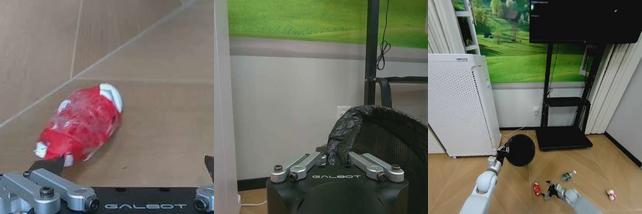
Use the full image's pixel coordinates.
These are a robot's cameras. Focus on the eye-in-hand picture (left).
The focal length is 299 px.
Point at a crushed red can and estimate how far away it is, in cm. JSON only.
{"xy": [79, 123], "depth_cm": 24.1}
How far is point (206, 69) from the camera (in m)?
0.34
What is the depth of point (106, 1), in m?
0.42
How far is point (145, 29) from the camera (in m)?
0.38
